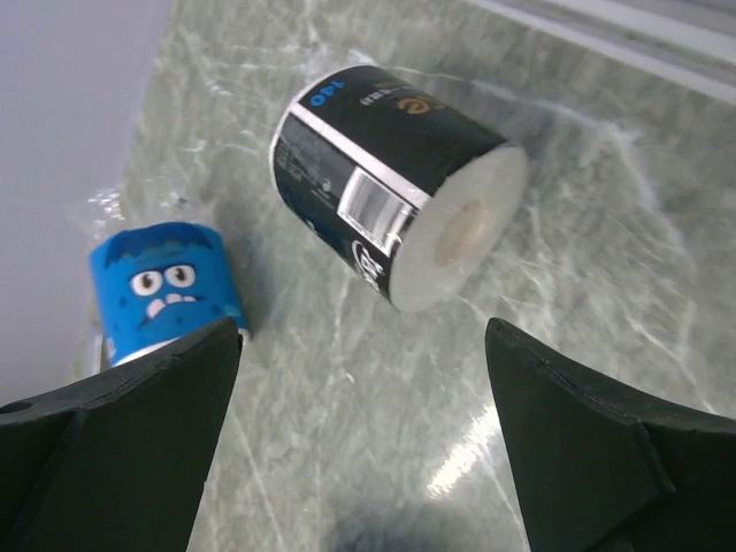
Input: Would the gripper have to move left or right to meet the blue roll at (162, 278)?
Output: left
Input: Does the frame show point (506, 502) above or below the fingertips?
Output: below
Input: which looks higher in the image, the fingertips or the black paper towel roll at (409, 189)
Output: the black paper towel roll at (409, 189)
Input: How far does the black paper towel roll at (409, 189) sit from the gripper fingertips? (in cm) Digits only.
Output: 7.0
